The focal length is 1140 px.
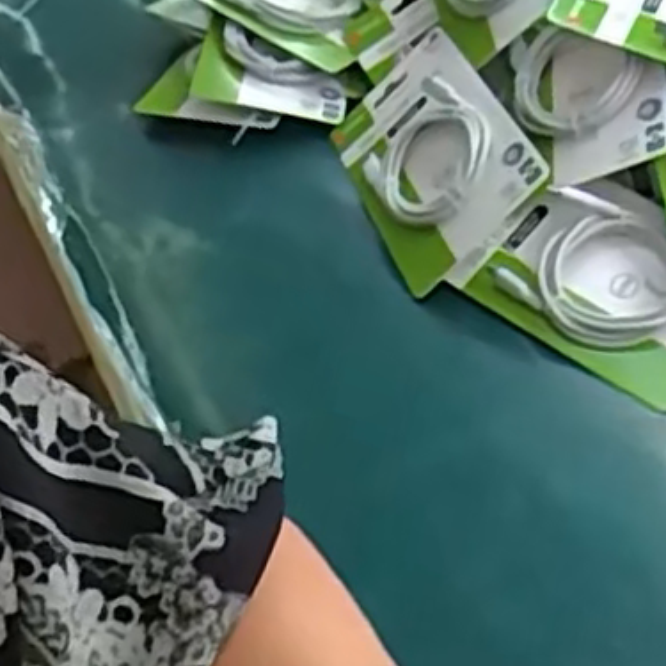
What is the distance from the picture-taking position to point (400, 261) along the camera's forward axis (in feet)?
2.135

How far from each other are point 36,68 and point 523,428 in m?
0.568

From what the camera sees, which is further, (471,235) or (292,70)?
(292,70)

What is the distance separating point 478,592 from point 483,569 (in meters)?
0.012

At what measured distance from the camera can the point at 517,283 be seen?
0.602 meters

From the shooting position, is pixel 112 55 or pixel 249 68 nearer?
pixel 249 68

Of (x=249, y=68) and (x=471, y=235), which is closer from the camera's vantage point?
(x=471, y=235)

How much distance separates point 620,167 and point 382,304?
15.0 cm

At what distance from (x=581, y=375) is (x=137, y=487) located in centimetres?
32.0

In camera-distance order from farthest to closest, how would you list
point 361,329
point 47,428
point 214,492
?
1. point 361,329
2. point 214,492
3. point 47,428

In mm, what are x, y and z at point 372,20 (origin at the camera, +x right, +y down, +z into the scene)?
(27, -213, 777)

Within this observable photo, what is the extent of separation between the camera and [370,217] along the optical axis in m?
0.678

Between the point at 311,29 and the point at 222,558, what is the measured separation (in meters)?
0.546

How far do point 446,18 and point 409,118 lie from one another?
80 mm

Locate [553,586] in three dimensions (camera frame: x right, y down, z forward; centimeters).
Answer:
(9.3, 10.7, 47.7)

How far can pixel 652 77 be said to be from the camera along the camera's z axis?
609mm

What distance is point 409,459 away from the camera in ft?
1.887

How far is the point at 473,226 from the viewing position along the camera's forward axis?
0.628 metres

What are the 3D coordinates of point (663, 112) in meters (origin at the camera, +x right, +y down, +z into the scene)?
(0.177, -0.118, 0.598)

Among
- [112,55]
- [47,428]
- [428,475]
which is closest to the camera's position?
[47,428]

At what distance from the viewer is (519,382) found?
58.2cm

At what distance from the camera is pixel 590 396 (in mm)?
570

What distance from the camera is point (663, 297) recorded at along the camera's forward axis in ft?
1.865
